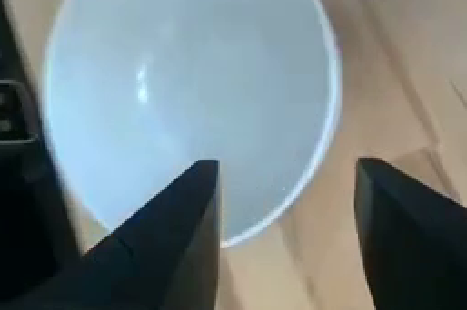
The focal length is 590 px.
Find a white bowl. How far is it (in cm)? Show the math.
Pixel: (193, 66)
Edge pixels: (47, 56), (338, 98)
Size in the image = √((338 − 47)² + (98 − 56)²) = 294 px
Physical size ≈ 14.3 cm
Depth = focal length × physical size / size in the image = 590 × 14.3 / 294 = 28.7 cm
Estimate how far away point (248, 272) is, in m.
0.318
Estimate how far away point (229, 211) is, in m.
0.255
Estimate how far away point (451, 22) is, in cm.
28.1
